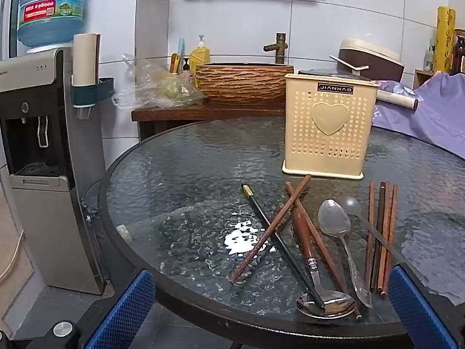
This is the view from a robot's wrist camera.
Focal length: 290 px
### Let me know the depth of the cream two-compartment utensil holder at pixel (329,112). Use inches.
16.5

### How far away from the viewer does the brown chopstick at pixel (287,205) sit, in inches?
13.7

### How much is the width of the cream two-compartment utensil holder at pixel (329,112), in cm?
13.1

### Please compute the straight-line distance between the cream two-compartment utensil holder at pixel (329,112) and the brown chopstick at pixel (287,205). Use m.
0.165

